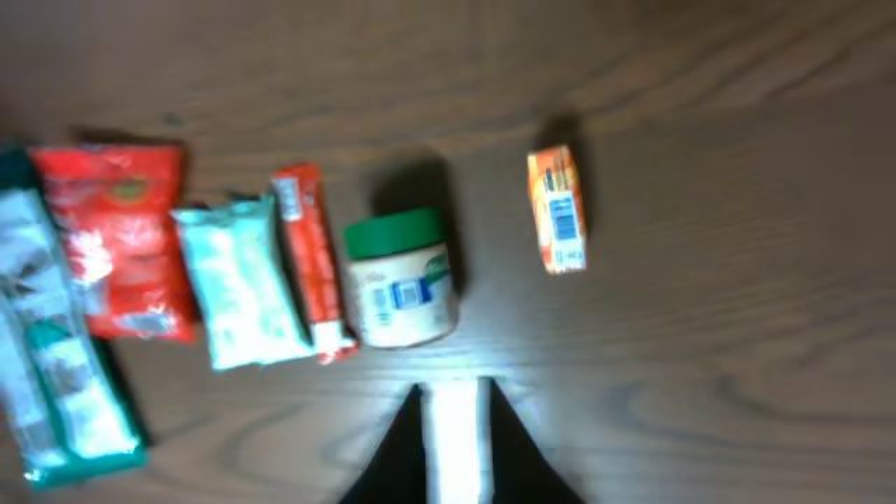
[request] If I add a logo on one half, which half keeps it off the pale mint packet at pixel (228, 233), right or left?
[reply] right
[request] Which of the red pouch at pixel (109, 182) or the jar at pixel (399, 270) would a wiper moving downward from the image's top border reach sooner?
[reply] the red pouch
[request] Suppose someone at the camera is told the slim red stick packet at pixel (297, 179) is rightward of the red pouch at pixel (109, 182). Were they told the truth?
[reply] yes
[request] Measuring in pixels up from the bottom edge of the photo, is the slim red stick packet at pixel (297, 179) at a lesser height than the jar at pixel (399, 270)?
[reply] no
